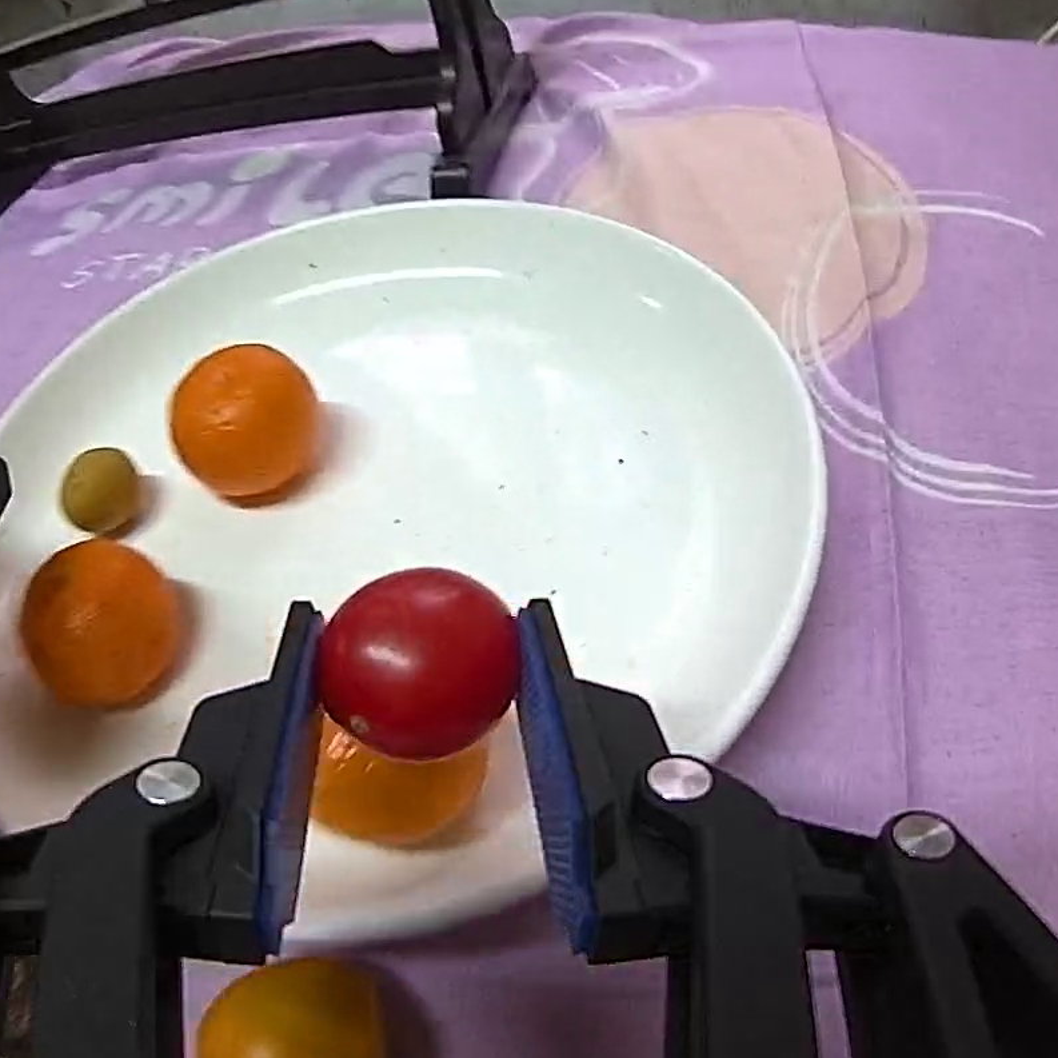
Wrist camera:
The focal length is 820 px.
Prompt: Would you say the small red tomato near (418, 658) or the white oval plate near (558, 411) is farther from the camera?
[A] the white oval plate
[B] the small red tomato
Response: [A] the white oval plate

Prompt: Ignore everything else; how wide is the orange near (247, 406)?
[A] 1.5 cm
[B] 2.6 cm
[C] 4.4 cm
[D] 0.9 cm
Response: [C] 4.4 cm

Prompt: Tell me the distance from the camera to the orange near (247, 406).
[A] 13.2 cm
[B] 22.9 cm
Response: [B] 22.9 cm

